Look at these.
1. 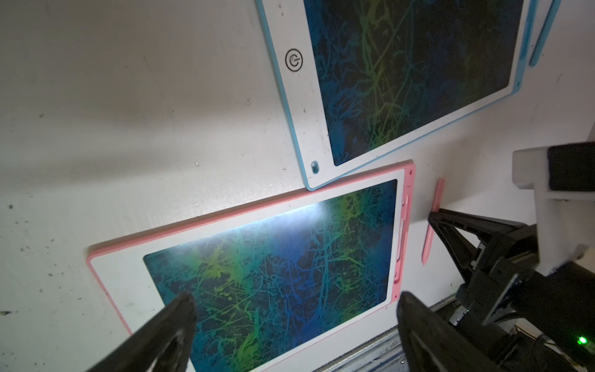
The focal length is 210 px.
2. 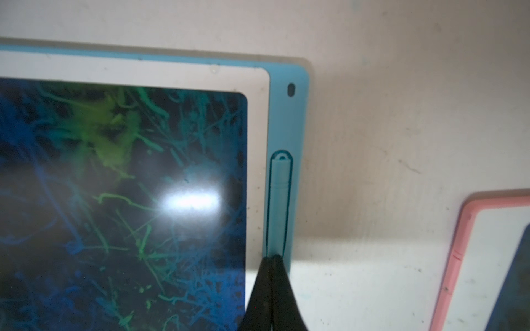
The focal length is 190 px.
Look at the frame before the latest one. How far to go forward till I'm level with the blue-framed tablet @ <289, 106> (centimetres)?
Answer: 10 centimetres
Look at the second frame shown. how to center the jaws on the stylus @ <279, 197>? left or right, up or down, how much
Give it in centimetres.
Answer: right by 1 centimetre and up by 3 centimetres
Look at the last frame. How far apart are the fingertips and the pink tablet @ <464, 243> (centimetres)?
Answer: 11 centimetres
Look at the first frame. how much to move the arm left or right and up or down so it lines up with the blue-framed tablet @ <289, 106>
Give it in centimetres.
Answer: left by 0 centimetres and up by 7 centimetres
